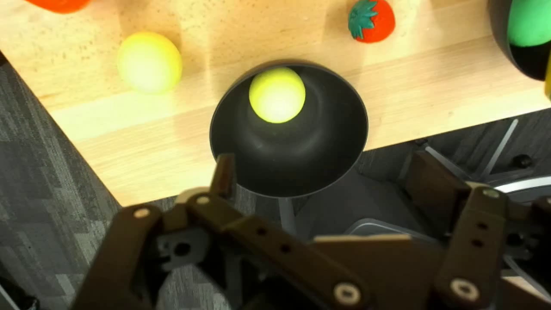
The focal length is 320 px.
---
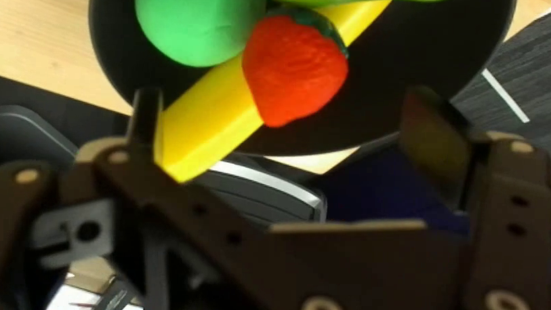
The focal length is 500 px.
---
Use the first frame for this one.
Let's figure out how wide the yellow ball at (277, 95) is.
5.9 centimetres
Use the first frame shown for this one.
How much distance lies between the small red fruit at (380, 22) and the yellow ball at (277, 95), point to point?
11.6 centimetres
